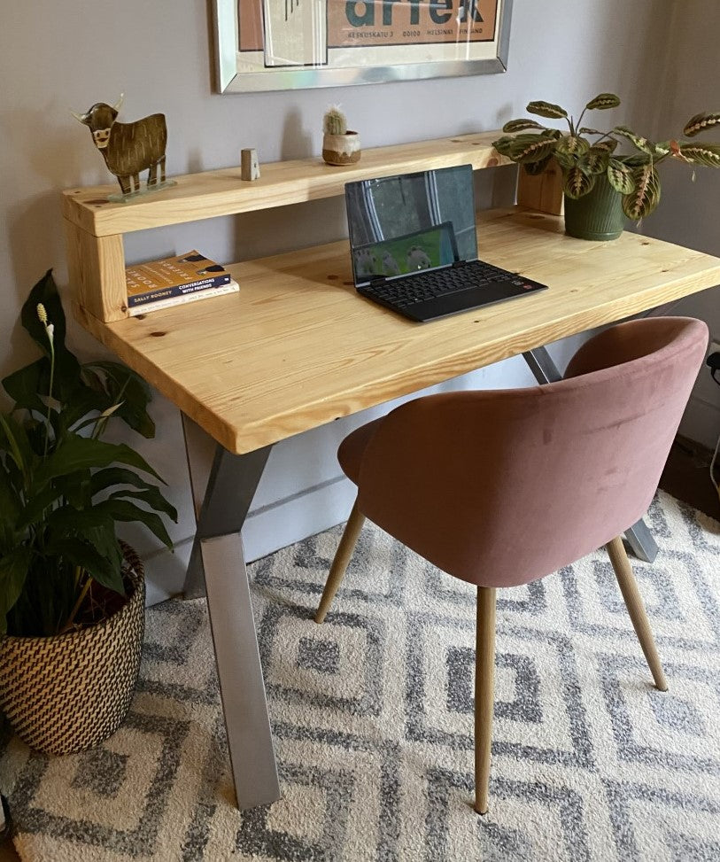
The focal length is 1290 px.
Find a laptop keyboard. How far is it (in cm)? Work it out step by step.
Position in the image: (440, 283)
Endpoints: (362, 292), (525, 280)
Apparent size = √((525 - 362)² + (292 - 280)²) = 163 px
Real size ≈ 29.8 cm
Distance from the camera = focal length × real size / apparent size = 1290 × 29.8 / 163 = 235.8 cm
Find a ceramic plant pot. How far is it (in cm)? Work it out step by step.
Position in the image: (595, 213)
Endpoints: (569, 234), (620, 194)
Apparent size = √((620 - 569)² + (234 - 194)²) = 65 px
Real size ≈ 13.1 cm
Distance from the camera = focal length × real size / apparent size = 1290 × 13.1 / 65 = 260.0 cm
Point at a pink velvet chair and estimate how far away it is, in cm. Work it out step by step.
Position in the image: (528, 480)
Endpoints: (319, 622), (705, 331)
Apparent size = √((705 - 319)² + (622 - 331)²) = 483 px
Real size ≈ 77.0 cm
Distance from the camera = focal length × real size / apparent size = 1290 × 77.0 / 483 = 205.7 cm
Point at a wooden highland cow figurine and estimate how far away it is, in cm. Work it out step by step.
Position in the image: (128, 146)
Endpoints: (94, 104), (162, 186)
Apparent size = √((162 - 94)² + (186 - 104)²) = 107 px
Real size ≈ 17.5 cm
Distance from the camera = focal length × real size / apparent size = 1290 × 17.5 / 107 = 211.0 cm
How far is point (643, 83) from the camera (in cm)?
300.2
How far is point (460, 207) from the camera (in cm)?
249.3
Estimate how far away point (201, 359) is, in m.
2.079
